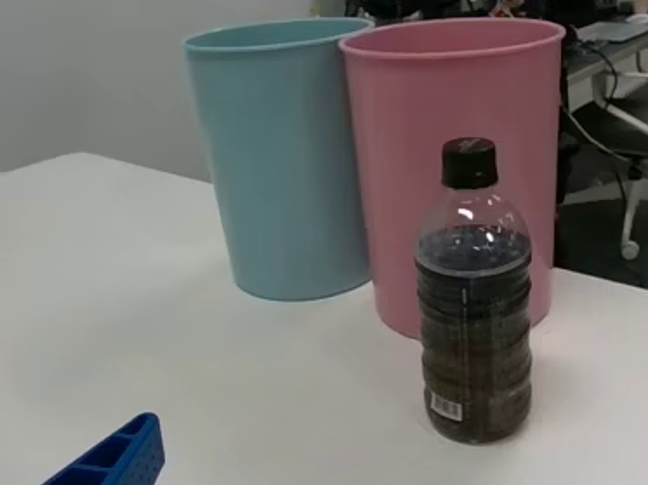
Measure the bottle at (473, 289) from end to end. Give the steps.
Physical size ≈ 18.5 cm
Edges: (473, 138), (473, 442)
Apparent size = 442 − 138 = 304 px
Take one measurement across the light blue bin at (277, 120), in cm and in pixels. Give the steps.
Physical size ≈ 26.4 cm
Edges: (276, 23), (278, 298)
Apparent size = √((278 − 276)² + (298 − 23)²) = 275 px
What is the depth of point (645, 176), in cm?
265.3
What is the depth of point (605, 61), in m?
2.075
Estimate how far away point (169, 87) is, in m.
1.819
